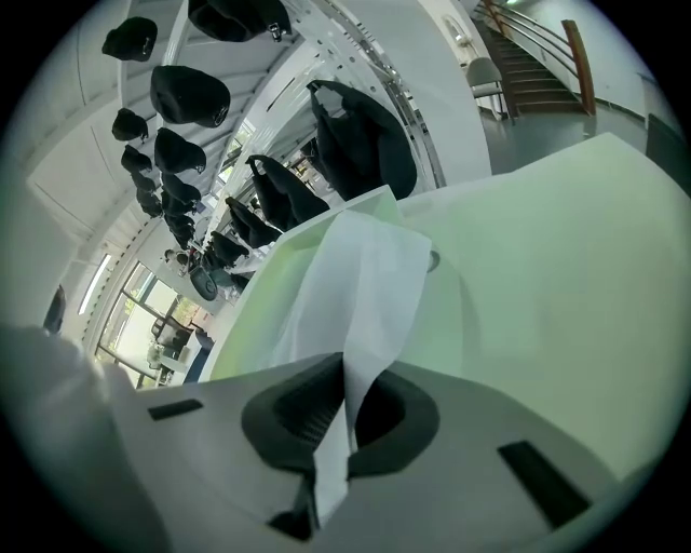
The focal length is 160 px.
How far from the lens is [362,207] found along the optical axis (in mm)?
196

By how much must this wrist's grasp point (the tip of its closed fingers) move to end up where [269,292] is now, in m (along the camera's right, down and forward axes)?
(-0.109, -0.024, 0.127)

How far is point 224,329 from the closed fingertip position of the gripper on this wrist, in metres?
0.186

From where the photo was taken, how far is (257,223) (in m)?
0.528

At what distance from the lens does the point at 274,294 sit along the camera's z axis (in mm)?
237

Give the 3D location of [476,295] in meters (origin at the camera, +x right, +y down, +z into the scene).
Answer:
(0.102, 0.017, 0.106)

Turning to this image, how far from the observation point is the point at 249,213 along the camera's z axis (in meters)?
0.508

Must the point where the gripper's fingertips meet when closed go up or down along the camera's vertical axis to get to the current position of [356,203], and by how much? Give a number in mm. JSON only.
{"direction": "up", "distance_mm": 140}

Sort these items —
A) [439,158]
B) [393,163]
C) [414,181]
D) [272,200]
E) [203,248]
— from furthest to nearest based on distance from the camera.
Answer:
[203,248] → [439,158] → [272,200] → [414,181] → [393,163]

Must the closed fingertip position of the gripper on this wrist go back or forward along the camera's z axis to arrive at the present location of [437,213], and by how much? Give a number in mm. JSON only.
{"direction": "forward", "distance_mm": 69}

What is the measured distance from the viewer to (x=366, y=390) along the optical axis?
8.0cm

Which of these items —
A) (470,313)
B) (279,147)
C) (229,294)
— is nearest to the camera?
(470,313)

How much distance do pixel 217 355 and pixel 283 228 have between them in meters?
0.345

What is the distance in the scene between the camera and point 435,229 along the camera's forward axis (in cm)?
16.4

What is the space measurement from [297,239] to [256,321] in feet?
0.462

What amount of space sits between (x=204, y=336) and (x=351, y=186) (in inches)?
66.83

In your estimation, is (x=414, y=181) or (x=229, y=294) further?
(x=229, y=294)

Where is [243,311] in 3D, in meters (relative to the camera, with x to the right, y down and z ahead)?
(-0.140, 0.053, 0.199)

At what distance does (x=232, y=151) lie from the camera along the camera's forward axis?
395.6 cm

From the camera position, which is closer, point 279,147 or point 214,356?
point 214,356

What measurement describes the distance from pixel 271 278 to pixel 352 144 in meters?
0.256

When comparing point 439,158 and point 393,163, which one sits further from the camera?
point 439,158

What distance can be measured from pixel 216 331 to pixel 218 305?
2.747ft

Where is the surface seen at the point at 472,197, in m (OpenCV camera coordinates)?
(0.155, -0.093, 0.158)

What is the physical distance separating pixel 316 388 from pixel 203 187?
78.86 inches

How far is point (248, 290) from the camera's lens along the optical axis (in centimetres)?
22.4

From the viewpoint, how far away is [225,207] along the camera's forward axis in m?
0.563
